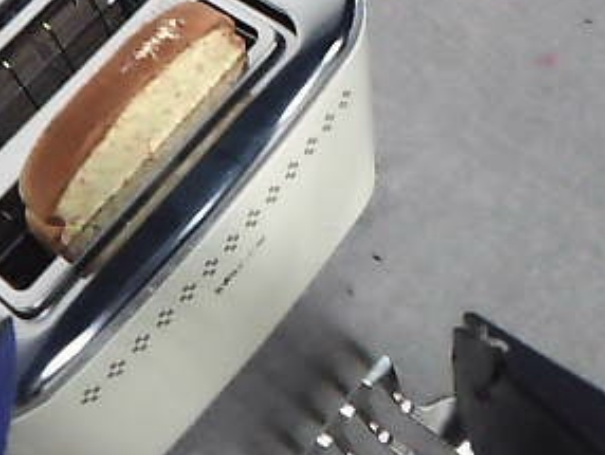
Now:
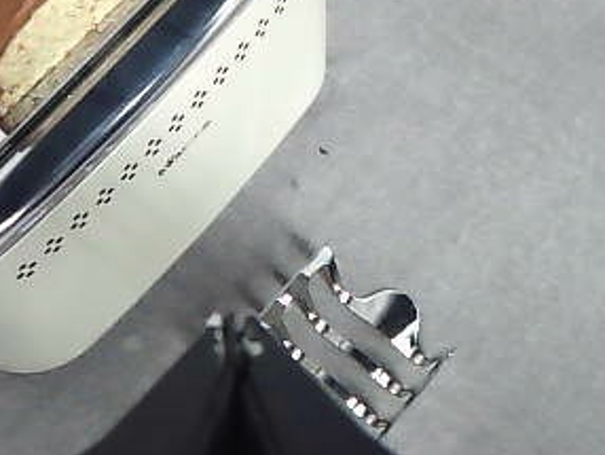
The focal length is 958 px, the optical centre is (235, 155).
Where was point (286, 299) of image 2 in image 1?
[348, 410]
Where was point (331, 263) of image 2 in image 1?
[391, 372]
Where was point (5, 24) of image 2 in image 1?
[68, 160]
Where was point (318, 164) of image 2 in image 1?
[372, 270]
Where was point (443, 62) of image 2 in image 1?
[491, 165]
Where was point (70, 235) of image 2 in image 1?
[132, 358]
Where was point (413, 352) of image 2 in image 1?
out of view
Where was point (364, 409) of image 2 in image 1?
out of view
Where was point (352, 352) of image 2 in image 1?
out of view
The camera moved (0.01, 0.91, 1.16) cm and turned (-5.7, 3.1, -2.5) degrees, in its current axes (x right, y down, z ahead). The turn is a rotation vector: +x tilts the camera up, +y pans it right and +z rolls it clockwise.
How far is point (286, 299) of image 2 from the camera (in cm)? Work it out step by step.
In image 1: (348, 410)
Lens distortion: small
Without the rotation = (348, 410) rotated by (5.7, -3.1, 2.5) degrees = (285, 313)
Parallax in y = 313 - 299 = 14 px
Pixels from centre = 313 - 155 = 158 px
Depth = (focal length × move down - pixels from centre × move ahead) / parallax = (958 × 0.91 - 158 × 1.16) / 14 = (871.78 - 183.28) / 14 = 688.5 / 14 = 49.2 cm
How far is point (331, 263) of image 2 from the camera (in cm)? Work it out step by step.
In image 1: (391, 372)
Lens distortion: small
Without the rotation = (391, 372) rotated by (5.7, -3.1, 2.5) degrees = (329, 278)
Parallax in y = 278 - 263 = 15 px
Pixels from centre = 278 - 155 = 123 px
Depth = (focal length × move down - pixels from centre × move ahead) / parallax = (958 × 0.91 - 123 × 1.16) / 15 = (871.78 - 142.68) / 15 = 729.1 / 15 = 48.6 cm
